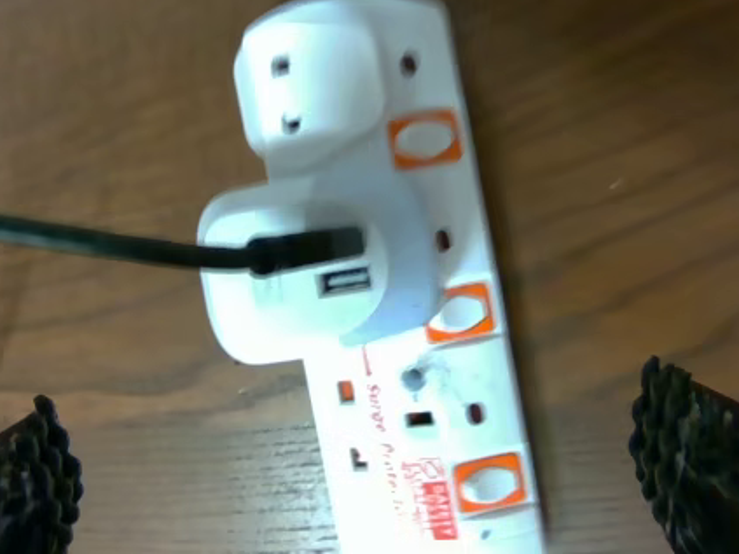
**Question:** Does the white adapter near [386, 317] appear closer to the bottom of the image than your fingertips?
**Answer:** No.

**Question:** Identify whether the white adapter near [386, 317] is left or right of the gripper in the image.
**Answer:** Relative to the gripper, the white adapter near [386, 317] is on the right.

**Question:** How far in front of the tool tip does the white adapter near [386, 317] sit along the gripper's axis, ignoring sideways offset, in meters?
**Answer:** Only counting the approach direction, the white adapter near [386, 317] is forward of the fingertip plane by 0.05 m.

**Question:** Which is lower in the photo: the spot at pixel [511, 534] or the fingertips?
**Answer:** In the photo, the spot at pixel [511, 534] appears lower than the fingertips.

